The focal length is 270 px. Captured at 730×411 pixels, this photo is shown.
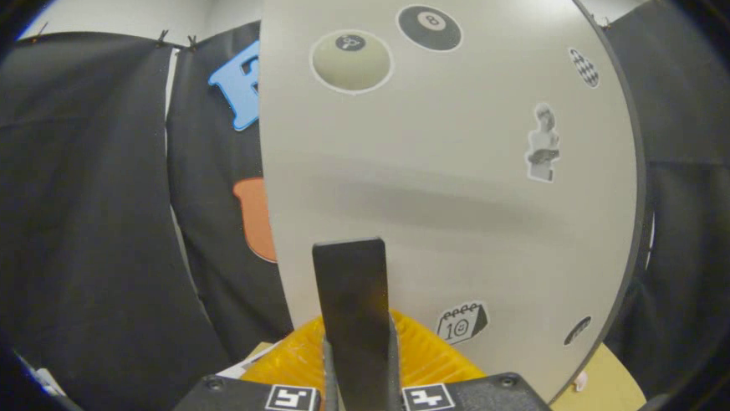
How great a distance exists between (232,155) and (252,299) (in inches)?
23.23

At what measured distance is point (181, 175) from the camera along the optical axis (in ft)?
2.892

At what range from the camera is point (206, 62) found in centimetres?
85.4

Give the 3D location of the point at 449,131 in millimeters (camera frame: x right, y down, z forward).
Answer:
(58, -59, 176)

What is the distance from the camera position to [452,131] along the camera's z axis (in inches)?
6.93

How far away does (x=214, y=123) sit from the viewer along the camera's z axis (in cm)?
87.4

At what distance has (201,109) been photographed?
0.869 meters

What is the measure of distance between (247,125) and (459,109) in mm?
866

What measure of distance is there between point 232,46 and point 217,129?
16.96 inches

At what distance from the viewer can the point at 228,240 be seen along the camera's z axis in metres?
0.895

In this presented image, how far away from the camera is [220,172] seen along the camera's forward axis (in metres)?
0.891

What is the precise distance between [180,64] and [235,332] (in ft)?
4.336

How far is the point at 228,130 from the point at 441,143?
92.0cm

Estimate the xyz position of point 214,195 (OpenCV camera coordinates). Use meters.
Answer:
(-0.542, -0.046, 0.885)

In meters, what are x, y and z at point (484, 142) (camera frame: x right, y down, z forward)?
(0.086, -0.052, 0.180)

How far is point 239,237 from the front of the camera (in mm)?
890

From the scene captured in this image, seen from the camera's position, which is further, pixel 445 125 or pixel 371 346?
pixel 445 125

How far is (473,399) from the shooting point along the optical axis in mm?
65

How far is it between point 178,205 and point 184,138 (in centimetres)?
30.2
